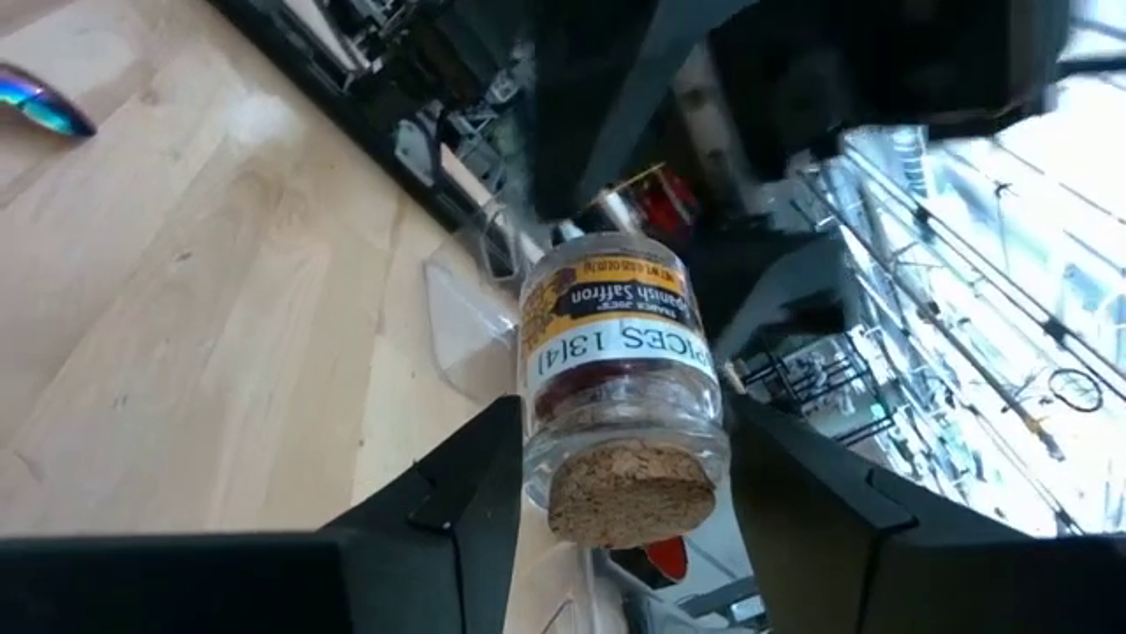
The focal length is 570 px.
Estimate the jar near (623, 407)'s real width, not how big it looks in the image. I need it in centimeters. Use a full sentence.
The width of the jar near (623, 407) is 3.5 centimeters.

